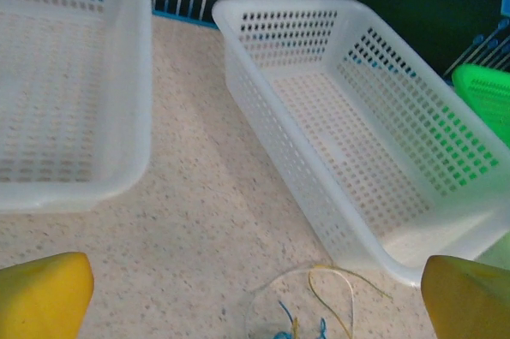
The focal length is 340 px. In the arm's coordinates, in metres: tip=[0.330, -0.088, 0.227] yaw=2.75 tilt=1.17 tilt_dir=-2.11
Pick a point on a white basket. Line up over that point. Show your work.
White basket: pixel (400, 180)
Going straight down, the gripper lands: below the picture
Error right in the picture ≈ 0.276 m
Error up in the picture ≈ 0.219 m
Picture right, in the arm's axes = (cos(yaw), sin(yaw)) = (cos(2.75), sin(2.75)) = (-0.924, 0.382)
Picture up, in the arm's axes = (-sin(yaw), cos(yaw)) = (-0.382, -0.924)
Move = error right · picture right + error up · picture up = 0.276 · (-0.924, 0.382) + 0.219 · (-0.382, -0.924) = (-0.339, -0.097) m
Target = tip + move = (0.330, -0.088) + (-0.339, -0.097) = (-0.009, -0.185) m
Distance to move = √((-0.339)² + (-0.097)²) = 0.353 m
Lined up already (within 0.02 m)? 0.353 ≥ 0.02, so no
